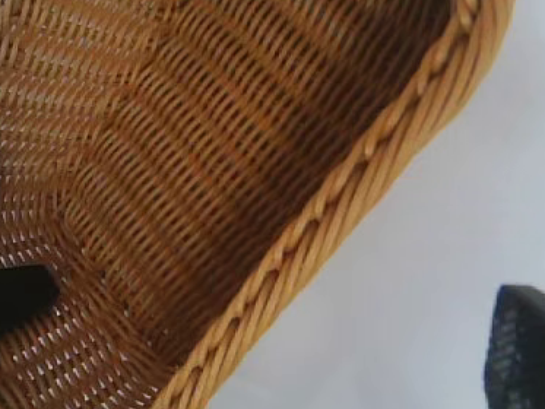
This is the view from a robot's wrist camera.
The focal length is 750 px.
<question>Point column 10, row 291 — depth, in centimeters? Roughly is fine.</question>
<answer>approx. 34 cm</answer>
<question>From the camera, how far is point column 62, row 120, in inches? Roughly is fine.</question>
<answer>approx. 14 in</answer>
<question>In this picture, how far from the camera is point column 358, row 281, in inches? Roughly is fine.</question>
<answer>approx. 12 in</answer>
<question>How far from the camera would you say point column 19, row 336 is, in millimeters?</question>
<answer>approx. 341 mm</answer>
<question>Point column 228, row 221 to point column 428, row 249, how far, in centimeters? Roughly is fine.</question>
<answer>approx. 9 cm</answer>
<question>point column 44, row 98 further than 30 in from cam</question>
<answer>no</answer>
